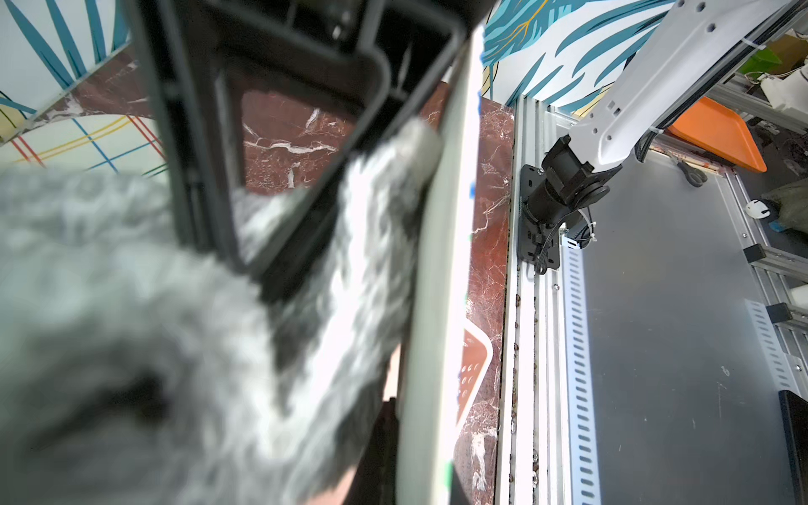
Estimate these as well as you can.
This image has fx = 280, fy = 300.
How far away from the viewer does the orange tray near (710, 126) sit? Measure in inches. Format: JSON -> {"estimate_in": 29.2}
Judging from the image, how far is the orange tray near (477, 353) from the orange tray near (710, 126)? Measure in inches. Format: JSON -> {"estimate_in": 36.9}
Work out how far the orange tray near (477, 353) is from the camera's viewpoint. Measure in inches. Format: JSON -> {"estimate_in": 12.5}
